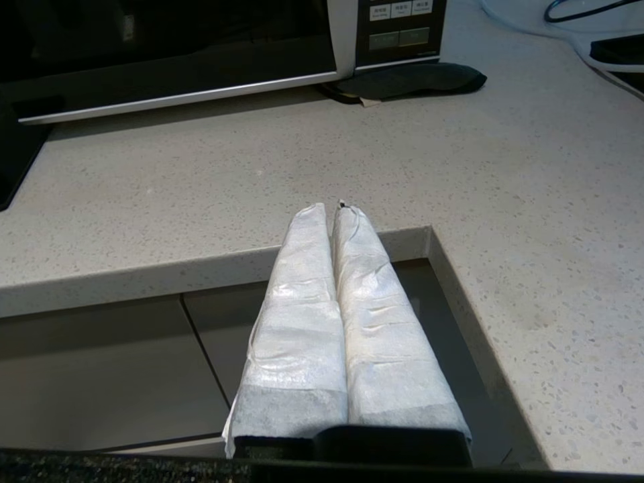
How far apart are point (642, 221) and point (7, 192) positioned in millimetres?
564

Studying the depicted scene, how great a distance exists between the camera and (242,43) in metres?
0.442

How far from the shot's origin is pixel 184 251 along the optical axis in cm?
34.6

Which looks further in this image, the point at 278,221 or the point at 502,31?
the point at 502,31

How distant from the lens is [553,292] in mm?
308

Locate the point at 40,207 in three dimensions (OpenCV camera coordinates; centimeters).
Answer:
(-27.2, -3.3, 39.6)

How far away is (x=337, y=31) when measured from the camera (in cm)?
43.8

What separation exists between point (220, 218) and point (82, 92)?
0.744 feet

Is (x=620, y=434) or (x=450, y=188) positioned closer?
(x=620, y=434)

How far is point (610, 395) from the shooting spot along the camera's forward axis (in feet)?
0.847

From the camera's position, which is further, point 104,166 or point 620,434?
point 104,166

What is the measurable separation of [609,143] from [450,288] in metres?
0.228

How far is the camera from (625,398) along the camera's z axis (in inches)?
10.10

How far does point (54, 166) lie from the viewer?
0.444 m

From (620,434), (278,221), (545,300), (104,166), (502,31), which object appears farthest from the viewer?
(502,31)

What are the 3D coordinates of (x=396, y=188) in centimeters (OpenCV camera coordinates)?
(6.4, -4.7, 38.9)

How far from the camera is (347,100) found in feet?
1.635

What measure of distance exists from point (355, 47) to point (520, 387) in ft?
1.190

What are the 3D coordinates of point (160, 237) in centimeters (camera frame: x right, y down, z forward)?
(-13.8, -0.4, 36.0)

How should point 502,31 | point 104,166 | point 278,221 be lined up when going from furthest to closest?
1. point 502,31
2. point 104,166
3. point 278,221

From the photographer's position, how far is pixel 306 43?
45.5cm

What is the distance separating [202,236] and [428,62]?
0.322m

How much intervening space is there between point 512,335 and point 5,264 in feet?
1.298
